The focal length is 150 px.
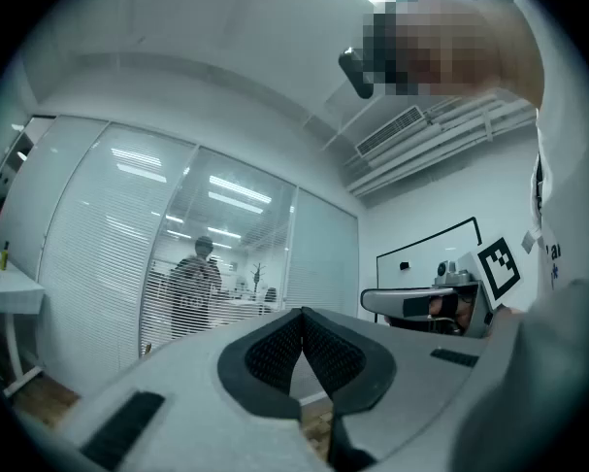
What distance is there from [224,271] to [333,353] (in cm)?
113.8

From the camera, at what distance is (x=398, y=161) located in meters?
1.386

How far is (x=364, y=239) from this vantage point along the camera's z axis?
81.69 inches

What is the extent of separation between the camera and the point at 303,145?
5.968 ft

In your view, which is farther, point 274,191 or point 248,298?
point 274,191

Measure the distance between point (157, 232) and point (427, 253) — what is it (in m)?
2.210

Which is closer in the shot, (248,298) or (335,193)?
(248,298)

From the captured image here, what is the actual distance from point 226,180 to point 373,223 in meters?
2.021

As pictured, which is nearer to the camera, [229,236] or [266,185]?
[229,236]

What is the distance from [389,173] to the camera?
62.24 inches

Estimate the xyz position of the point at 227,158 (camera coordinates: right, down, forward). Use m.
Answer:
(-0.625, -0.722, 1.220)

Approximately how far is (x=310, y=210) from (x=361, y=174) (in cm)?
127.1

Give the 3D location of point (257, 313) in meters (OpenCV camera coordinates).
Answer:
(-0.301, 0.632, 1.110)

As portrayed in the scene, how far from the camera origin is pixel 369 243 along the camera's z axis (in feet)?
6.693

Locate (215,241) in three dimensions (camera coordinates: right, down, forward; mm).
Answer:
(-600, 41, 1052)

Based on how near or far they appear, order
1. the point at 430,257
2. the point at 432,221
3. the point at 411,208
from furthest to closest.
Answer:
the point at 411,208, the point at 432,221, the point at 430,257

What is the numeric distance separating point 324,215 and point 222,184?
45.46 inches

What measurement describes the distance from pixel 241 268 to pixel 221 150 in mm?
1093

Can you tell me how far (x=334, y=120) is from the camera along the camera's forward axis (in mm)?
1621

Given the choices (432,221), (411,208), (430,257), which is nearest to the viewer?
(430,257)

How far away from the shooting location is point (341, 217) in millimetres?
1909

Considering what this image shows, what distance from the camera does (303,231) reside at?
1.506 meters

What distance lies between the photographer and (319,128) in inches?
73.05
